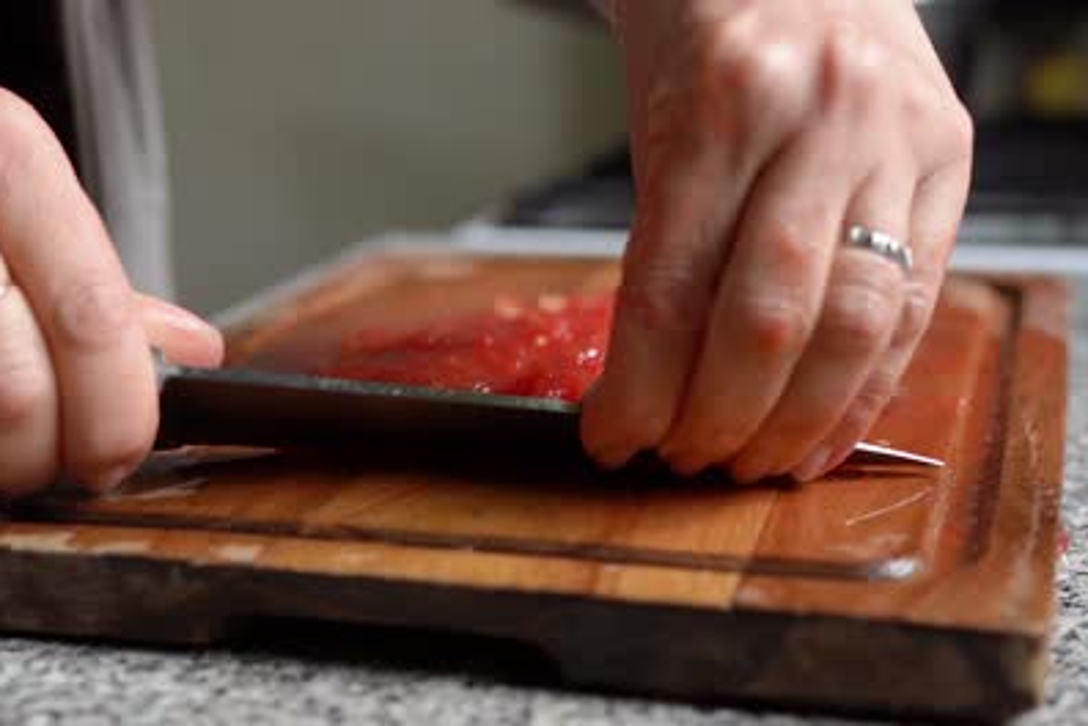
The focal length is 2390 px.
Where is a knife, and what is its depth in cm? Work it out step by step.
Location: (369, 413)
Edges: (160, 402), (941, 463)
Apparent size = sqrt((941 - 160)^2 + (463 - 402)^2) = 783 px
Physical size: about 17.2 cm
Distance = focal length * physical size / apparent size = 2390 * 17.2 / 783 = 52.5 cm
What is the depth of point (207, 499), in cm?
51.3
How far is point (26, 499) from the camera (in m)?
0.511
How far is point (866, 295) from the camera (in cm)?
47.8
